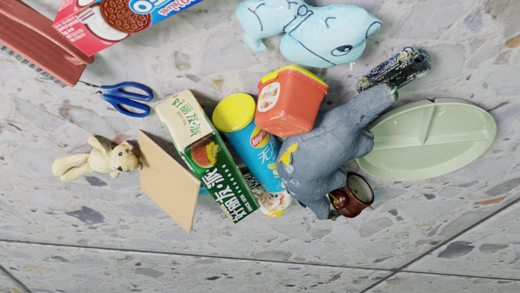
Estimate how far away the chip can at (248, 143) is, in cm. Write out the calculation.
Opposite edges: (226, 97), (279, 192)
Physical size parallel to the image plane ≈ 18.6 cm
Apparent size = √((279 − 226)² + (192 − 97)²) = 109 px
Focal length ≈ 370 px
Distance = focal length × physical size ÷ apparent size = 370 × 18.6 ÷ 109 = 63.1 cm
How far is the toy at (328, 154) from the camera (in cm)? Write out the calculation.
Opposite edges: (391, 83), (312, 210)
Physical size parallel to the image plane ≈ 23.7 cm
Apparent size = √((391 − 312)² + (210 − 83)²) = 150 px
Distance = focal length × physical size ÷ apparent size = 370 × 23.7 ÷ 150 = 58.5 cm
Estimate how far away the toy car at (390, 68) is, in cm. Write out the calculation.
Opposite edges: (356, 90), (428, 54)
Physical size parallel to the image plane ≈ 11.3 cm
Apparent size = √((428 − 356)² + (90 − 54)²) = 80 px
Distance = focal length × physical size ÷ apparent size = 370 × 11.3 ÷ 80 = 52.3 cm
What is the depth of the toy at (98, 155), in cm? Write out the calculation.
Opposite edges: (51, 169), (141, 163)
Physical size parallel to the image plane ≈ 16.4 cm
Apparent size = √((141 − 51)² + (169 − 163)²) = 90 px
Distance = focal length × physical size ÷ apparent size = 370 × 16.4 ÷ 90 = 67.4 cm
